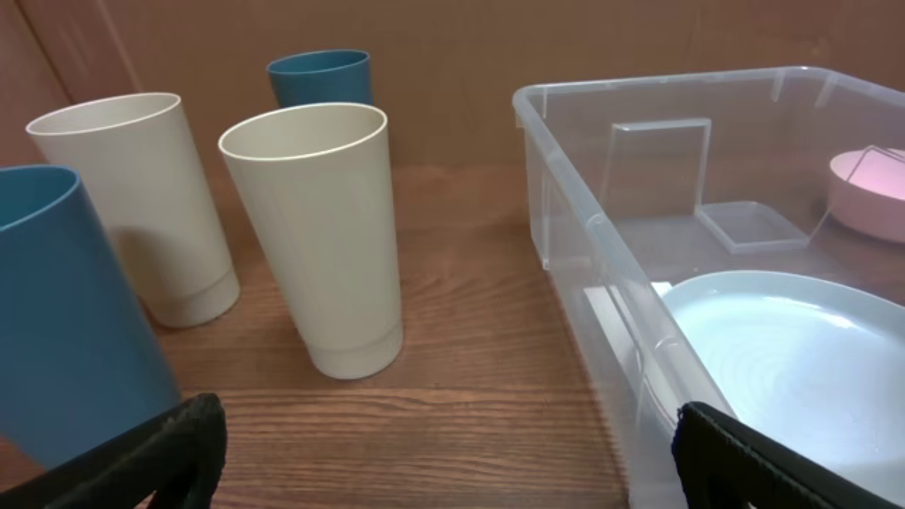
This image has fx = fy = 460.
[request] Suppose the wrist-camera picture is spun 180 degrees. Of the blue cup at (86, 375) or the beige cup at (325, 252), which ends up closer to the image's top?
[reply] the blue cup
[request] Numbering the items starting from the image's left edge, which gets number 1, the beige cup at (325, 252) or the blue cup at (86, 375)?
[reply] the blue cup
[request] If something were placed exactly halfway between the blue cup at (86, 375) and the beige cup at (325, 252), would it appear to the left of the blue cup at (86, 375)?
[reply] no
